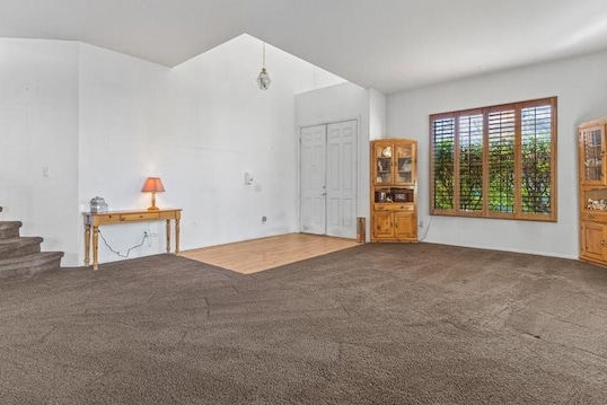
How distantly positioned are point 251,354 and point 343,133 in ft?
18.5

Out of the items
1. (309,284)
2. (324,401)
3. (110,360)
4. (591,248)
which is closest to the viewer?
(324,401)

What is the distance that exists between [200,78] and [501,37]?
463 centimetres

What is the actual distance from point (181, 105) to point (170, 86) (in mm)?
328

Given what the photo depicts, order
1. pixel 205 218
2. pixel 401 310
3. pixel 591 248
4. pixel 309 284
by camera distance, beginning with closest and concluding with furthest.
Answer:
pixel 401 310 → pixel 309 284 → pixel 591 248 → pixel 205 218

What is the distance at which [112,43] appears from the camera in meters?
4.70

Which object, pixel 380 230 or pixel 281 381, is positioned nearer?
pixel 281 381

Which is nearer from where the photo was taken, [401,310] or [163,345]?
[163,345]

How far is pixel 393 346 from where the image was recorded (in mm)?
2362

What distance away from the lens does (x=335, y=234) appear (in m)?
7.36

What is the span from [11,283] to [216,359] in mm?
3168

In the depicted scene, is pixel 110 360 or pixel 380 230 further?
pixel 380 230

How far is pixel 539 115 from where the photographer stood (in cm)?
545

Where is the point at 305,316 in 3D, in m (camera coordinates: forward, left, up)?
(2.91, -0.01, -0.96)

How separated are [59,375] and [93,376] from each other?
0.65 ft

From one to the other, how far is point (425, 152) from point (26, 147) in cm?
639

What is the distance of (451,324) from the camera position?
9.01ft

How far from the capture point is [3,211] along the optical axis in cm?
468

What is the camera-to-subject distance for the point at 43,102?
4.68 metres

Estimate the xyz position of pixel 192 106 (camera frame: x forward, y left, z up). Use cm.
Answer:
(593, 190, 164)

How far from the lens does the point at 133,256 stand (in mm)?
5219

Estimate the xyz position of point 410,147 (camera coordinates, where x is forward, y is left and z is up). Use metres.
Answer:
(6.53, -2.00, 1.04)

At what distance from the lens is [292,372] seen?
204cm
